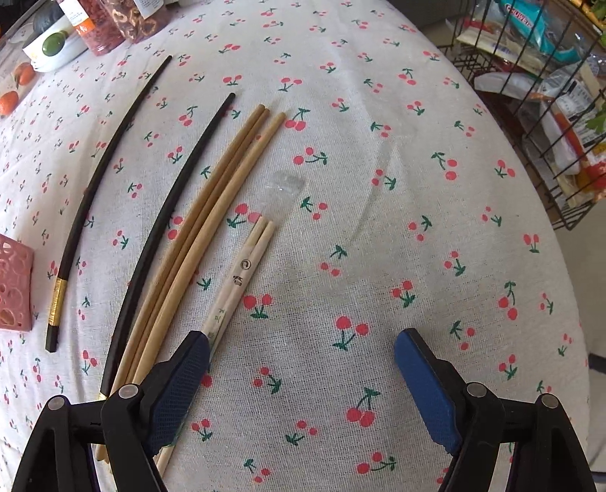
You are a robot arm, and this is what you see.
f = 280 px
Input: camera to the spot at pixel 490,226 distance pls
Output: About 12.5cm.
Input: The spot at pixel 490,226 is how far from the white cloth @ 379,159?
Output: About 7.0cm.
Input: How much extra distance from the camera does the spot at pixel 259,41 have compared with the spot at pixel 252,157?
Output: About 3.3cm.
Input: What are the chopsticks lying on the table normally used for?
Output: They are normally used for picking up and eating food.
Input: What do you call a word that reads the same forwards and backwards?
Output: A palindrome
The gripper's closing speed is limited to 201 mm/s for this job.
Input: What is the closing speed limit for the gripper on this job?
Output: The gripper's closing speed is limited to 201 mm/s.
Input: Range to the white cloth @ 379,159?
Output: About 14.1cm.
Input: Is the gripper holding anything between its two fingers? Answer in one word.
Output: No
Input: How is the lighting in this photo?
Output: The scene is lit well enough to see the items on the table clearly.
